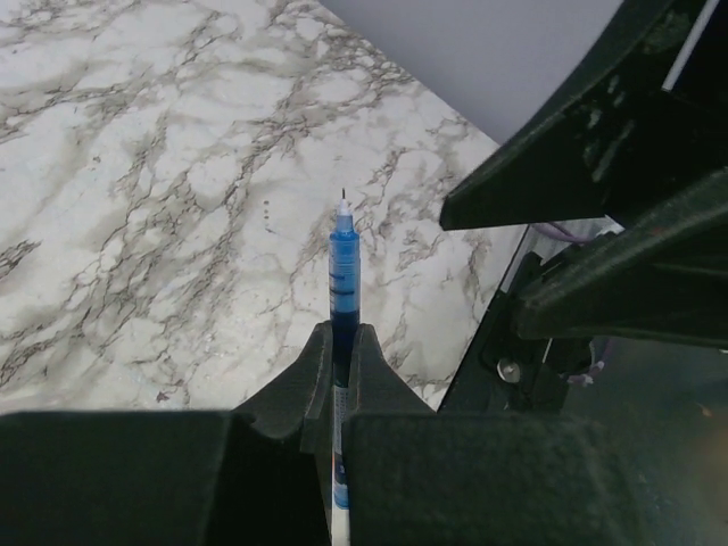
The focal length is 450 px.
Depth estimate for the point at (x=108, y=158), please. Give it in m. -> 0.437
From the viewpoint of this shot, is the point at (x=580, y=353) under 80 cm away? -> Yes.
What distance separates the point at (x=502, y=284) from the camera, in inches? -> 22.3
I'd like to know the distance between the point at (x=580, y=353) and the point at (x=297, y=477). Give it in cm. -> 57.5
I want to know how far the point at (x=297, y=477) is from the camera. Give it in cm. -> 6.1
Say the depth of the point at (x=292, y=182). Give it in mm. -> 512
